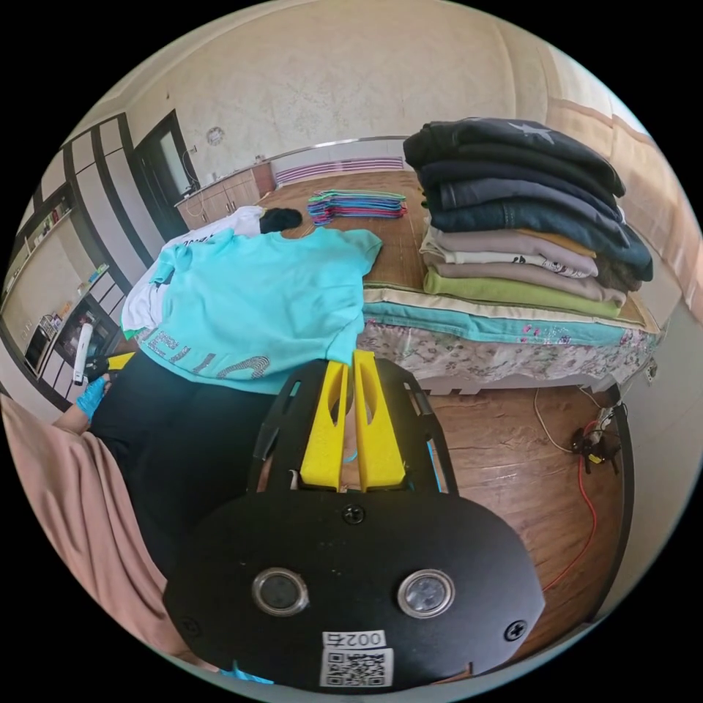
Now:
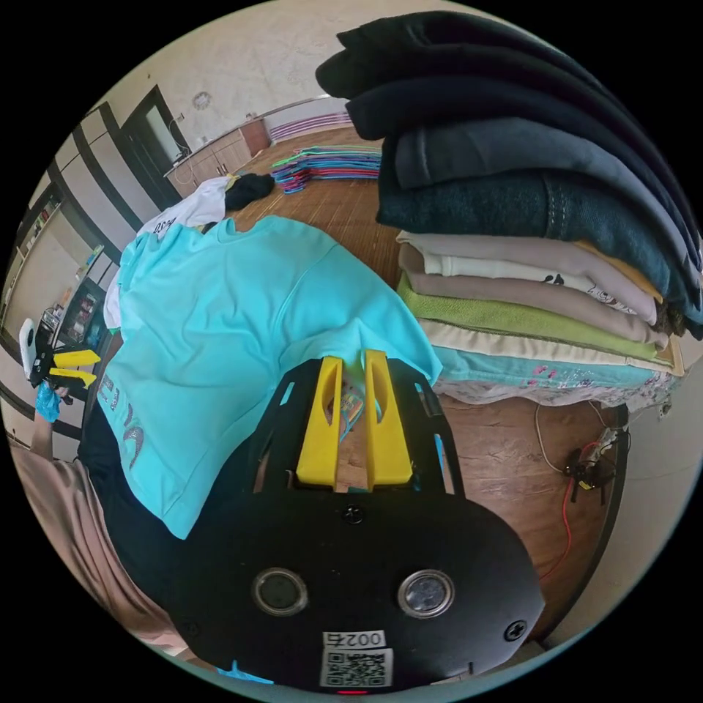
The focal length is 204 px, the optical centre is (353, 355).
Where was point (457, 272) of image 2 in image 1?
[463, 260]
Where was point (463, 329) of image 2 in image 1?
[470, 302]
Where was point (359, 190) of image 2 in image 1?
[378, 225]
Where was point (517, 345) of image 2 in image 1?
[506, 311]
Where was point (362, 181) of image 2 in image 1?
[377, 218]
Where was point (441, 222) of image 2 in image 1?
[460, 225]
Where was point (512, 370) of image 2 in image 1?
[508, 329]
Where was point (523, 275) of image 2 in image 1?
[500, 259]
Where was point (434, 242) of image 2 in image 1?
[453, 239]
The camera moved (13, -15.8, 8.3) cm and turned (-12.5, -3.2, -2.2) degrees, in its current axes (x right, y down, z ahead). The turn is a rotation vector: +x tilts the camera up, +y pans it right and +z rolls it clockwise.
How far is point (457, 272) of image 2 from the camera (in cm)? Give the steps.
Match in image 1: (463, 260)
Lens distortion: too large to triangulate
Estimated depth ≈ 21.2 cm
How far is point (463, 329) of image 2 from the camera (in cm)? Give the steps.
Match in image 1: (470, 302)
Lens distortion: too large to triangulate
Estimated depth ≈ 28.7 cm
